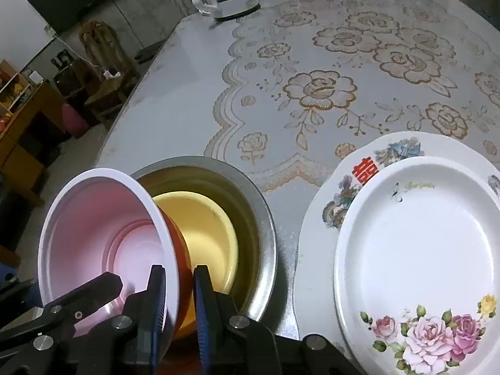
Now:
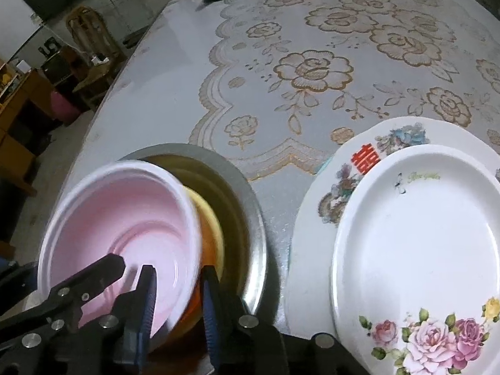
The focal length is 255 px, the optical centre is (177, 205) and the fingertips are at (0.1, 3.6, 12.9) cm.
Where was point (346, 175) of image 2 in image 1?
[347, 185]
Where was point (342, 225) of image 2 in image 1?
[343, 230]
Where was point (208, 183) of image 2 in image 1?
[224, 193]
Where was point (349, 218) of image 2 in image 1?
[349, 224]
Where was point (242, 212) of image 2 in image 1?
[254, 219]
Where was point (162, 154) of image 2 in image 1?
[179, 165]
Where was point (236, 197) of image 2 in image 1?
[250, 206]
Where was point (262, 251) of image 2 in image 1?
[272, 254]
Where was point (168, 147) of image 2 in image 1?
[185, 159]
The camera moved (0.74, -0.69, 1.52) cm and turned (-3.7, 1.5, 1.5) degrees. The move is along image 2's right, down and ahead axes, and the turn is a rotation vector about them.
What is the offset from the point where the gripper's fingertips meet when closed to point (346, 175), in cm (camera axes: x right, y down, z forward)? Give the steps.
Same point in image 1: (347, 185)
Lens distortion: too large to triangulate
Depth by eye ~ 12.4 cm
Right of the camera ~ 9.8 cm
Down from the camera ~ -1.7 cm
From the fingertips = (right, down, depth) - fingertips = (9.8, -1.7, 12.4) - (0.1, 3.6, 12.9) = (9.7, -5.3, -0.5) cm
Between the fingers? no
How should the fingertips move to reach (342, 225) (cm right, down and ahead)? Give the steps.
Same point in image 1: (343, 230)
Lens distortion: noticeable, but triangulation still works here
Without the rotation = (343, 230) rotated by (3.7, -1.5, -1.5) degrees = (333, 209)
Shift in y = 209 - 225 = -16 px
Pixels from centre = 209 - 205 = 4 px
Depth = (focal length * move down - pixels from centre * move ahead) / shift = (255 * (-0.69) - 4 * 1.52) / (-16) = (-175.95 - 6.08) / (-16) = -182.03 / (-16) = 11.4 cm
Right of the camera ~ 8.7 cm
Down from the camera ~ 1.1 cm
From the fingertips = (right, down, depth) - fingertips = (8.7, 1.1, 11.4) - (0.1, 3.6, 12.9) = (8.6, -2.5, -1.5) cm
Between the fingers? no
